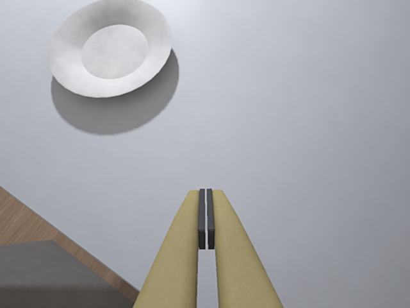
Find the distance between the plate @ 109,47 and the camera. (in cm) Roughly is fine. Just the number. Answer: 30
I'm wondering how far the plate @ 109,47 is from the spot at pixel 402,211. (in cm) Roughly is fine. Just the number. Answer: 41
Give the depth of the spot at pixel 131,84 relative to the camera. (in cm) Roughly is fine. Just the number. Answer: 27
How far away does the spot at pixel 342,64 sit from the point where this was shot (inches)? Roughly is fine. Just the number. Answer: 11
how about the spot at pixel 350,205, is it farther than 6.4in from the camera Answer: Yes.
